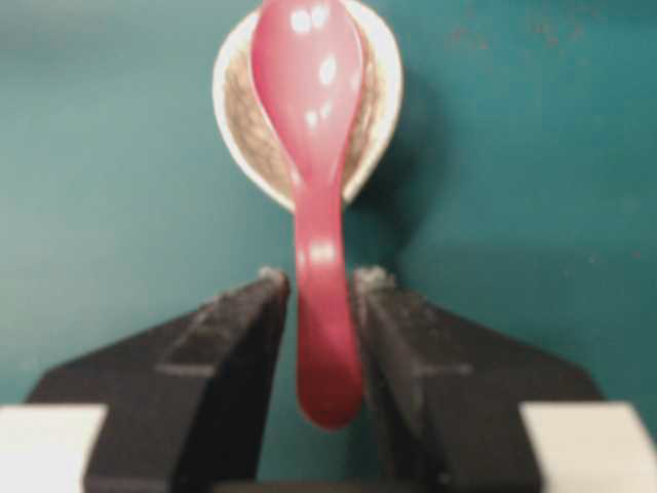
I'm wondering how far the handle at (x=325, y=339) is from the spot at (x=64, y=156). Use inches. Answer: 5.5 inches
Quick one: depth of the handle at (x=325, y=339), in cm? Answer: 17.5 centimetres
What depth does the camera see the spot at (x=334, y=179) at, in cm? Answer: 19.3 centimetres
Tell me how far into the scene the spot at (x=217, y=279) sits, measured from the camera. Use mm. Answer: 218 millimetres
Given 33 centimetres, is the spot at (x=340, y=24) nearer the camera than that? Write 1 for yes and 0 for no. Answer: 1
